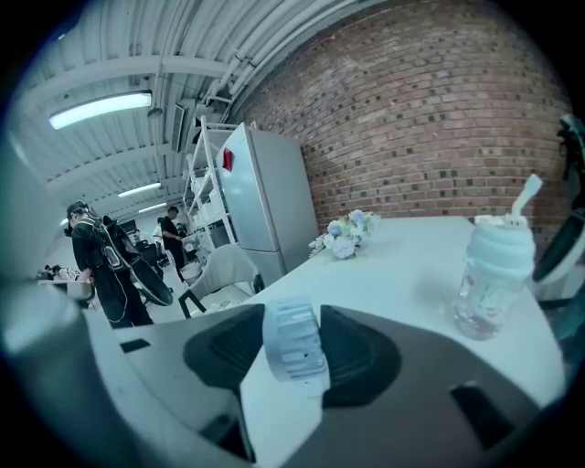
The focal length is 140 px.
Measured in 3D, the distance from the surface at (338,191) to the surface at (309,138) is 54.3 cm.
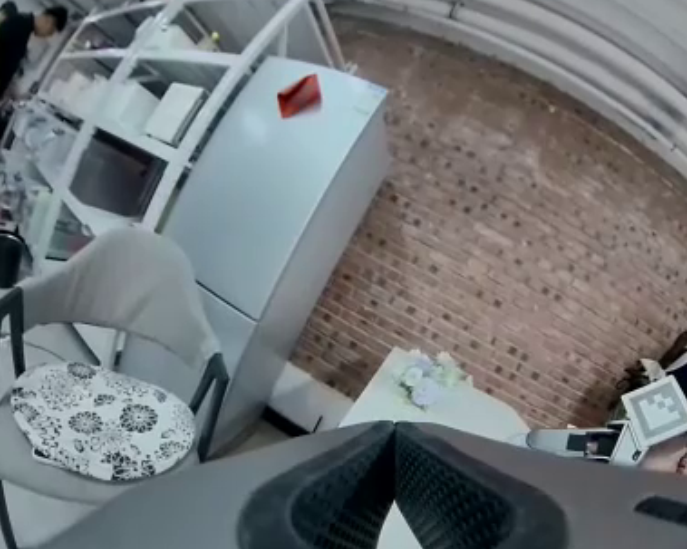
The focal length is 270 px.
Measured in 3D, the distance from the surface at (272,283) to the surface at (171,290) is 28.7 cm.
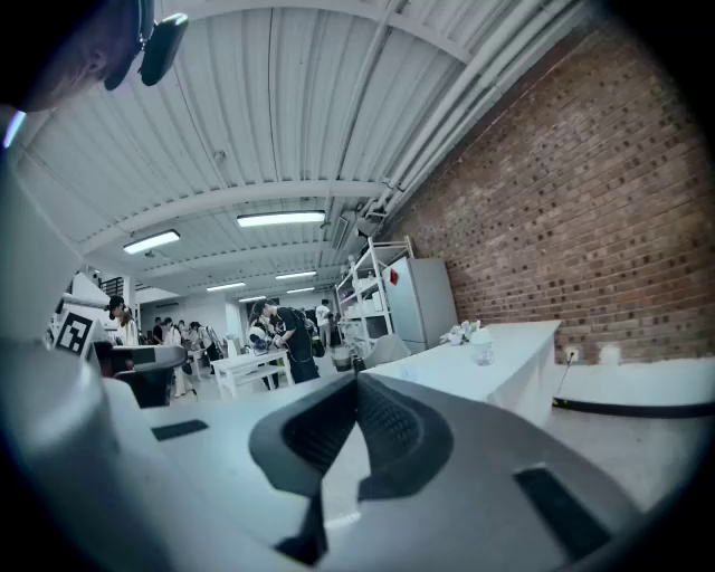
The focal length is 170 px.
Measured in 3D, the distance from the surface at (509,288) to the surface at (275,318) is 254.9 cm.
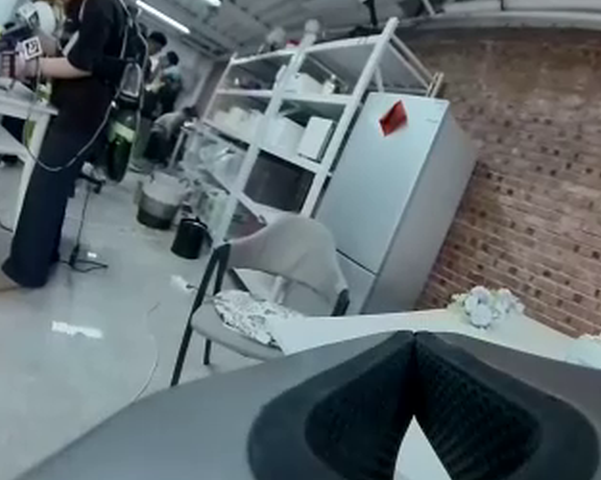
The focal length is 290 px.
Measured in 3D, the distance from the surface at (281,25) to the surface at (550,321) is 494.7 cm.
